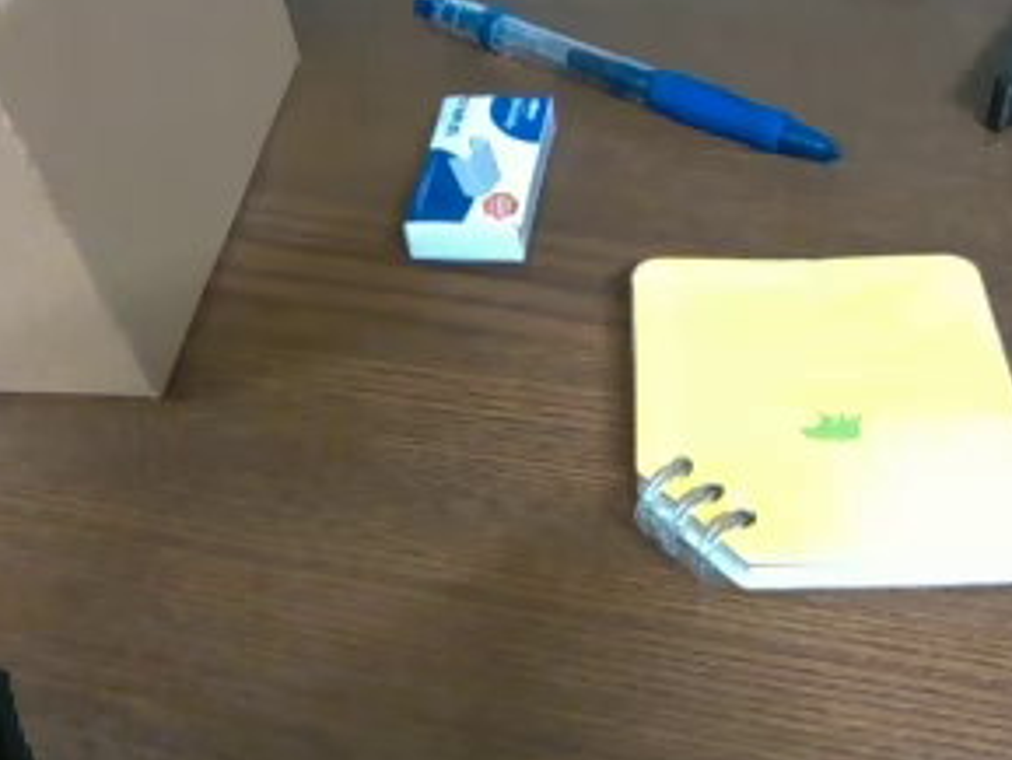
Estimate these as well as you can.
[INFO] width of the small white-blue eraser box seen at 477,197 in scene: 3.0 centimeters
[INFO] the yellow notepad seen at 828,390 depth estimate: 24.5 centimeters
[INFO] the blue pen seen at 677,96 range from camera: 31.8 centimeters
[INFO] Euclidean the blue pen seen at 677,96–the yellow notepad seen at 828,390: 10.9 centimeters
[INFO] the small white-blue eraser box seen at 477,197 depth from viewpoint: 28.9 centimeters
